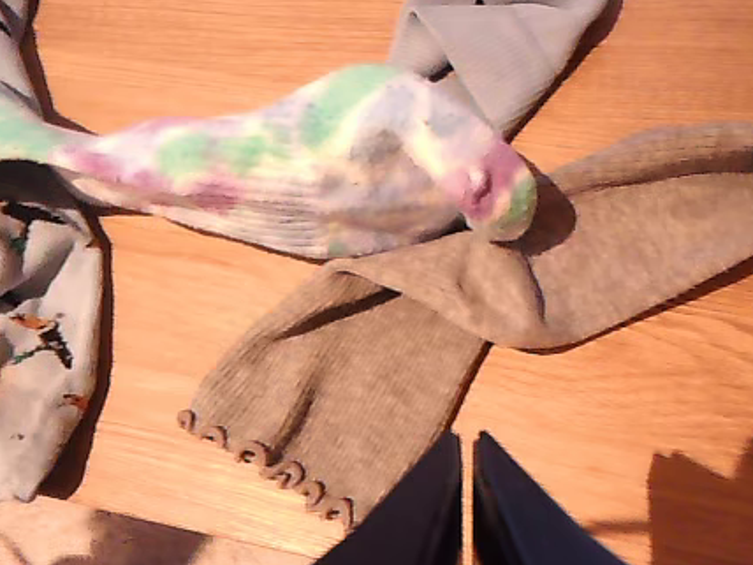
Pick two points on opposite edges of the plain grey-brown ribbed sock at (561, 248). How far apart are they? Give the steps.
True size: about 20.2 cm
Edge pixels: (240, 460), (751, 123)
Apparent size = sqrt((751 - 240)^2 + (460 - 123)^2) = 612 px
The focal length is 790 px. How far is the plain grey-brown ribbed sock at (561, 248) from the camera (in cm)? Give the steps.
Distance = focal length * true size / apparent size = 790 * 20.2 / 612 = 26.1 cm
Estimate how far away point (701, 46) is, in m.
0.311
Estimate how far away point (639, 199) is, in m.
0.279
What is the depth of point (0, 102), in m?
0.271
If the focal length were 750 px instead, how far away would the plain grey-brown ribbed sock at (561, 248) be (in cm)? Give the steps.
Distance = focal length * true size / apparent size = 750 * 20.2 / 612 = 24.8 cm
